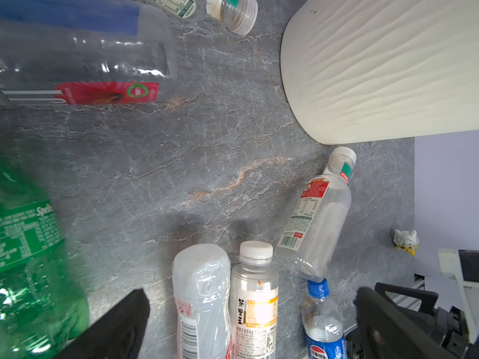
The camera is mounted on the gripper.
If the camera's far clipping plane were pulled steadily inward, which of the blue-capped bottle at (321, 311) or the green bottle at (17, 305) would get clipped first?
The blue-capped bottle
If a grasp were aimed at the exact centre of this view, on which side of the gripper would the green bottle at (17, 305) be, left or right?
Left
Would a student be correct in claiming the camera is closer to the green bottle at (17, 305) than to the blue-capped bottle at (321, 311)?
Yes
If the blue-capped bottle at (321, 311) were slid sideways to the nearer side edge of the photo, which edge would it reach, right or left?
Right
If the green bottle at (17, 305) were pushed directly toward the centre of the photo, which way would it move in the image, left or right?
Right
